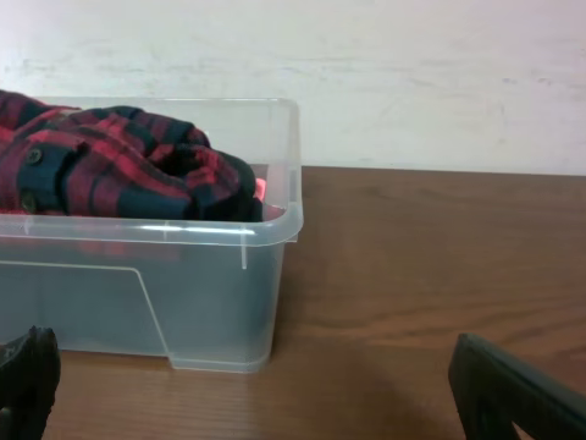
Q: What's the camera depth reading for the shirt at [50, 159]?
[a] 8 inches
[b] 13 inches
[c] 36 inches
[d] 22 inches
A: [a]
Q: Compute the depth of the point at [435, 414] in camera coordinates.
[a] 23 inches
[b] 11 inches
[c] 5 inches
A: [b]
Q: I'd like the distance from the camera to the point at [419, 241].
[a] 18 inches
[b] 10 inches
A: [a]
Q: Does the point at [289, 308] or the point at [7, 326] sit farther from the camera?
[a] the point at [289, 308]
[b] the point at [7, 326]
A: [a]
Q: Find the depth of the point at [42, 257].
[a] 70 inches
[b] 18 inches
[c] 35 inches
[d] 9 inches
A: [d]
Q: what depth is the point at [206, 170] at
[a] 5 inches
[b] 11 inches
A: [b]
Q: what depth is the point at [296, 40] at
[a] 44 inches
[b] 10 inches
[c] 21 inches
A: [c]
